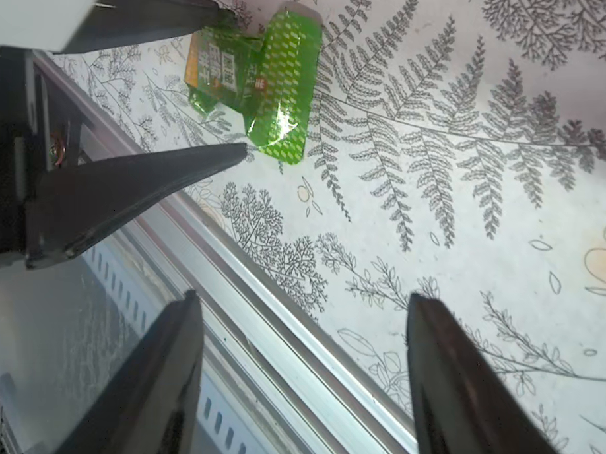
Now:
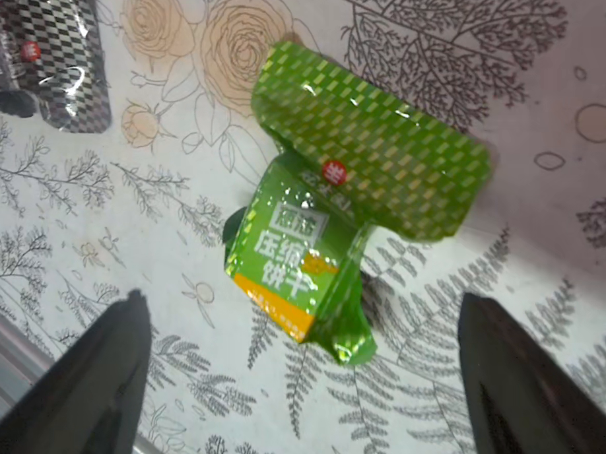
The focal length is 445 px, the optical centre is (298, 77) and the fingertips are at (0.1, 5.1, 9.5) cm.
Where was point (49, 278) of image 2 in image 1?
[138, 77]
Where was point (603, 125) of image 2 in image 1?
out of view
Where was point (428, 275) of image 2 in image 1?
[368, 30]
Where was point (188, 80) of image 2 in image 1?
out of view
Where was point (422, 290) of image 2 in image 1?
[363, 42]
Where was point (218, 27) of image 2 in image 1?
out of view
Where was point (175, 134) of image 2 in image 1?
out of view
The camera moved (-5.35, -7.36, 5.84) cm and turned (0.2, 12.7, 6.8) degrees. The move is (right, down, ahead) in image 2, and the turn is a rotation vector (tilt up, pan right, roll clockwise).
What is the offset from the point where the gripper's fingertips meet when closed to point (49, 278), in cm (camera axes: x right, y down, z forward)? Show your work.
Match in image 1: (138, 77)
Lens distortion: small, but non-square pixels can throw off triangulation
Depth by eye ≈ 21.7 cm
Right of the camera ≈ -12.2 cm
Down from the camera ≈ 9.2 cm
From the fingertips = (right, down, depth) − fingertips = (-12.2, 9.2, 21.7) − (0.1, 5.1, 9.5) = (-12.3, 4.1, 12.2) cm
Between the fingers? no
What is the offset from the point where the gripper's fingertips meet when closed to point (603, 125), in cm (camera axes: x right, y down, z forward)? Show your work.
Match in image 1: out of view, so can't triangulate
Depth by eye ≈ 10.6 cm
Right of the camera = (x − centre x) × depth / focal length = (603 − 298) × 10.6 / 445 = 7.3 cm
Down from the camera = (y − centre y) × depth / focal length = (125 − 77) × 10.6 / 445 = 1.1 cm
From the fingertips = (right, down, depth) − fingertips = (7.3, 1.1, 10.6) − (0.1, 5.1, 9.5) = (7.2, -4.0, 1.1) cm
Between the fingers? no
